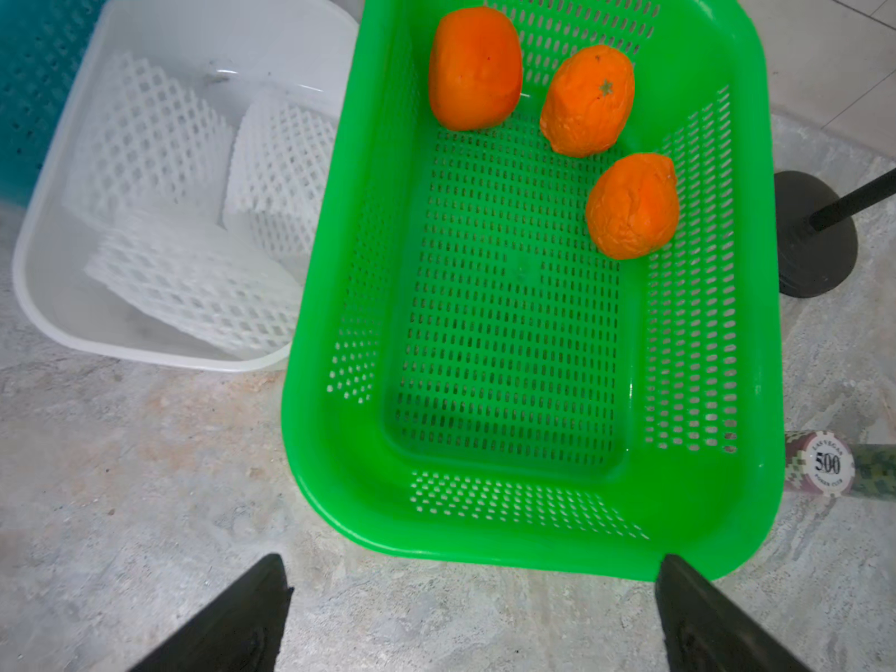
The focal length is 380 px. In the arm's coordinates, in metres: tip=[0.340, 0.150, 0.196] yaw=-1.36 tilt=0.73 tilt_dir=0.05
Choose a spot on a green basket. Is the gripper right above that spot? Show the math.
Green basket: at (533, 407)
Where the gripper would land: (442, 518)
Error right in the picture ~ 0.075 m
Error up in the picture ~ 0.063 m
Picture right, in the arm's axes = (cos(yaw), sin(yaw)) = (cos(-1.36), sin(-1.36)) = (0.209, -0.978)
Picture up, in the arm's axes = (-sin(yaw), cos(yaw)) = (0.978, 0.209)
Move = error right * picture right + error up * picture up = 0.075 * (0.209, -0.978) + 0.063 * (0.978, 0.209) = (0.077, -0.060) m
New position = tip + move = (0.340, 0.150) + (0.077, -0.060) = (0.417, 0.090) m
Length of the move = sqrt(0.077**2 + (-0.060)**2) = 0.098 m
Lined up (within 0.02 m)? 0.098 >= 0.02, so no
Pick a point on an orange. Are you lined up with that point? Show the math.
Orange: at (477, 66)
Where the gripper would land: (442, 518)
Error right in the picture ~ 0.019 m
Error up in the picture ~ 0.276 m
Picture right, in the arm's axes = (cos(yaw), sin(yaw)) = (cos(-1.36), sin(-1.36)) = (0.209, -0.978)
Picture up, in the arm's axes = (-sin(yaw), cos(yaw)) = (0.978, 0.209)
Move = error right * picture right + error up * picture up = 0.019 * (0.209, -0.978) + 0.276 * (0.978, 0.209) = (0.274, 0.039) m
New position = tip + move = (0.340, 0.150) + (0.274, 0.039) = (0.614, 0.189) m
Length of the move = sqrt(0.274**2 + 0.039**2) = 0.277 m
Lined up (within 0.02 m)? 0.277 >= 0.02, so no
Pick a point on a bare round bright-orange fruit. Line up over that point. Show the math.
Bare round bright-orange fruit: at (634, 211)
Where the gripper would land: (442, 518)
Error right in the picture ~ 0.134 m
Error up in the picture ~ 0.186 m
Picture right, in the arm's axes = (cos(yaw), sin(yaw)) = (cos(-1.36), sin(-1.36)) = (0.209, -0.978)
Picture up, in the arm's axes = (-sin(yaw), cos(yaw)) = (0.978, 0.209)
Move = error right * picture right + error up * picture up = 0.134 * (0.209, -0.978) + 0.186 * (0.978, 0.209) = (0.210, -0.092) m
New position = tip + move = (0.340, 0.150) + (0.210, -0.092) = (0.550, 0.058) m
Length of the move = sqrt(0.210**2 + (-0.092)**2) = 0.229 m
Lined up already (within 0.02 m)? 0.229 >= 0.02, so no
